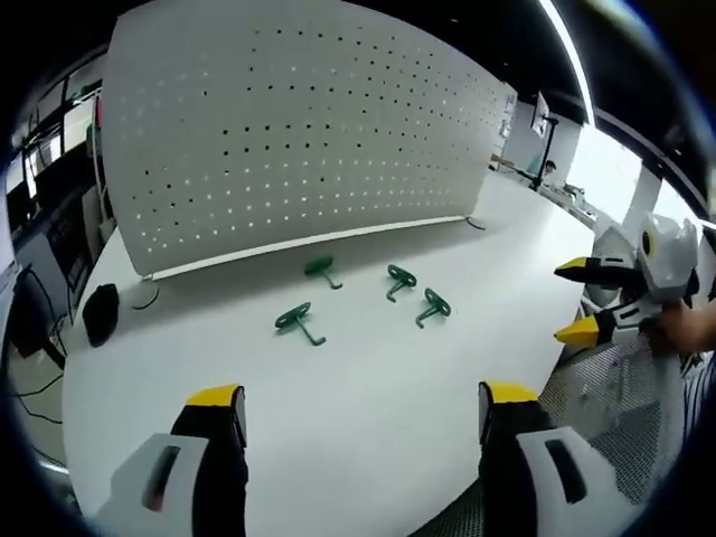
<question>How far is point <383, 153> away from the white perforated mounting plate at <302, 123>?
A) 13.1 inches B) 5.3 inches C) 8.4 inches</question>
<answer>B</answer>
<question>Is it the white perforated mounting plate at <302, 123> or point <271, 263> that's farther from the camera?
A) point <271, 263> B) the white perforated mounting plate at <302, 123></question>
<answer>A</answer>
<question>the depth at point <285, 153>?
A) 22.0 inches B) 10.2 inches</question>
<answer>B</answer>
